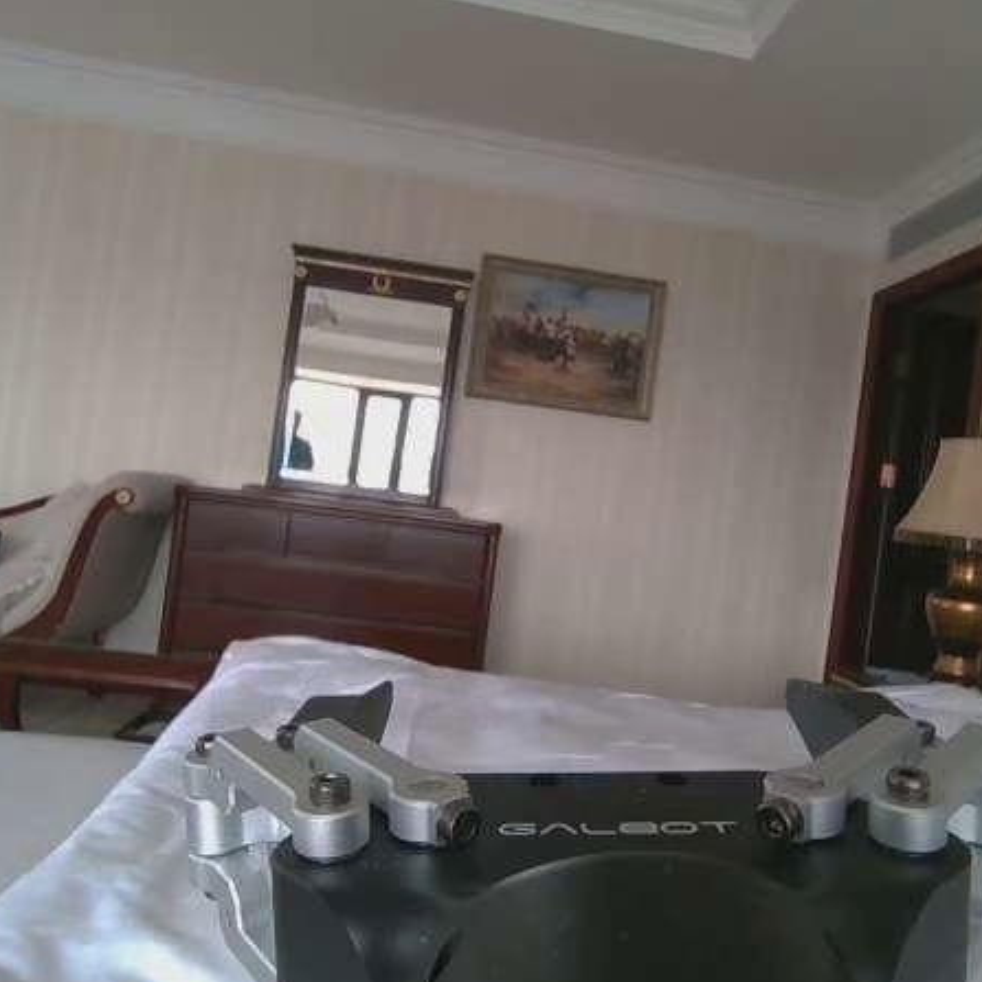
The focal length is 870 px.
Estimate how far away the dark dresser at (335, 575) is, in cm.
306.5
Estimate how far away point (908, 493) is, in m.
3.678
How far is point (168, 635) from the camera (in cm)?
303.6
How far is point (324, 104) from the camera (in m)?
3.522
